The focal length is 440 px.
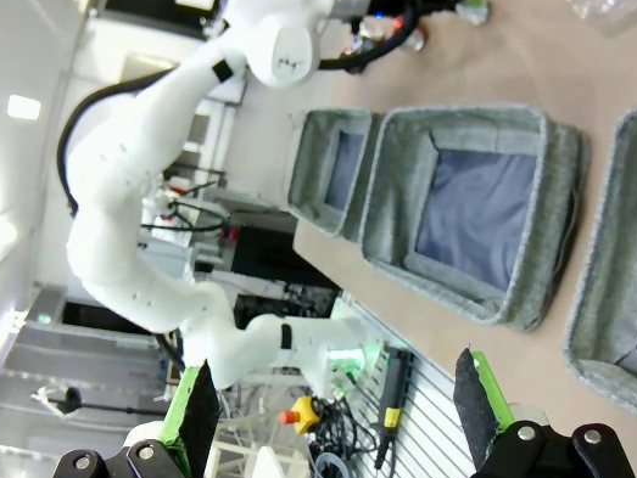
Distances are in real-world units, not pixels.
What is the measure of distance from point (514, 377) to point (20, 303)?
220.42 inches

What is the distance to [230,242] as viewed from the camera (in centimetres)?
211.1

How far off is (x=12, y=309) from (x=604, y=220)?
5.50 m

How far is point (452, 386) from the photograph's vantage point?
2.361 feet

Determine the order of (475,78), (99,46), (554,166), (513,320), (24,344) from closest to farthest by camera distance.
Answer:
(554,166) → (513,320) → (475,78) → (24,344) → (99,46)

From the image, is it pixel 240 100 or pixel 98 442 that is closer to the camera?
pixel 98 442

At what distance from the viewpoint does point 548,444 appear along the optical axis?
9.0cm

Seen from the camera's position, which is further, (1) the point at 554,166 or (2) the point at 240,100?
(2) the point at 240,100

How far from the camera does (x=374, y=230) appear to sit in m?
0.64

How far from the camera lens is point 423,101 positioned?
2.267 feet

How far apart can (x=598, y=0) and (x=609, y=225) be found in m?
0.24

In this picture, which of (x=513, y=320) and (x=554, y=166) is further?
(x=513, y=320)

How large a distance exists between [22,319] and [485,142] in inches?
217.24

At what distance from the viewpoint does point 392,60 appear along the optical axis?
31.57 inches

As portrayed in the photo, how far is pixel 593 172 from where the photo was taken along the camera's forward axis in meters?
0.39

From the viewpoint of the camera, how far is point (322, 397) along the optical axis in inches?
39.21

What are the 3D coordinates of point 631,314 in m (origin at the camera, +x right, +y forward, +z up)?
(0.273, 0.317, -0.063)

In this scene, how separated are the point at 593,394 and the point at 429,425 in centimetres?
44.5

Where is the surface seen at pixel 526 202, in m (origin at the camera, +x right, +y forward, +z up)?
(0.235, 0.467, 0.042)

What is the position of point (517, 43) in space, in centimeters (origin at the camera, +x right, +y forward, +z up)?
(26.2, 51.0, 26.0)

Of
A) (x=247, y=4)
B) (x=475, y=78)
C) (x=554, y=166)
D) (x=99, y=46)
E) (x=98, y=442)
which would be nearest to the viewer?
(x=554, y=166)

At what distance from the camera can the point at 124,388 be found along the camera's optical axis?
434.5cm

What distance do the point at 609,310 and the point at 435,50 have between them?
0.52m
